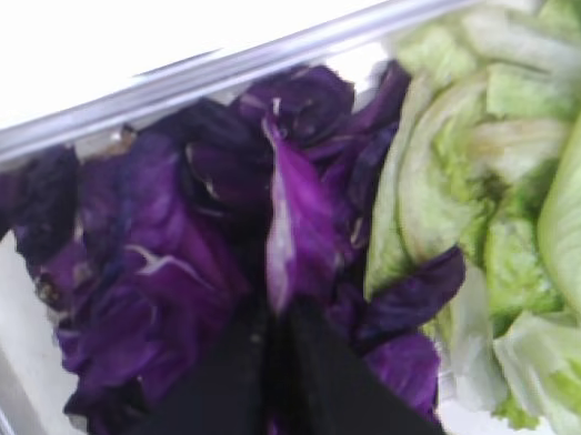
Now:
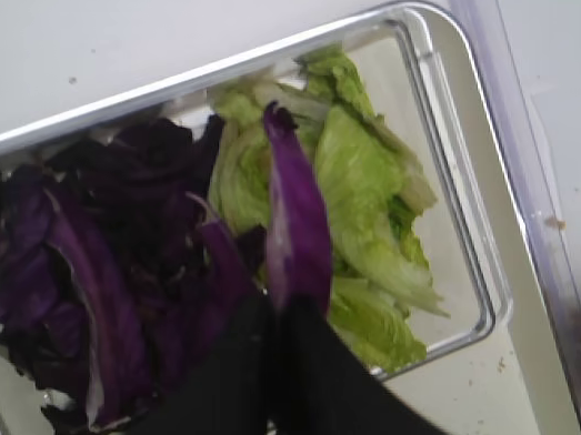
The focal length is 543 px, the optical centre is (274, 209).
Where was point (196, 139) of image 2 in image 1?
[363, 101]
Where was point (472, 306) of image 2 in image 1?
out of view
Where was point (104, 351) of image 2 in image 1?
hidden
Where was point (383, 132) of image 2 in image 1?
out of view
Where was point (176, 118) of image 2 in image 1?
[332, 70]
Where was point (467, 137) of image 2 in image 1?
out of view
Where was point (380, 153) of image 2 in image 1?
out of view
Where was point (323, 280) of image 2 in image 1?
moved
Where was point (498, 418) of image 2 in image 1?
out of view
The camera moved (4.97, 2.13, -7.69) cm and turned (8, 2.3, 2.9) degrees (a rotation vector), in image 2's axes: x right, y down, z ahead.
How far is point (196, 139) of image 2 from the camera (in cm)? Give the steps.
Same point in image 1: (363, 101)
Lens distortion: small
Corrected for the turn = (363, 101) rotated by (-8, -2.3, -2.9) degrees = (336, 175)
Parallax in x = 336 - 196 = 140 px
Pixels from centre = 336 - 274 = 62 px
Depth = (focal length × move right - pixels from centre × move ahead) / parallax = (543 × 4.97 - 62 × (-7.69)) / 140 = (2698.71 - (-476.78)) / 140 = 3175.49 / 140 = 22.7 cm
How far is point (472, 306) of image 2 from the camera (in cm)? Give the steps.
Same point in image 1: out of view, so can't triangulate
Depth by eye ≈ 27.1 cm
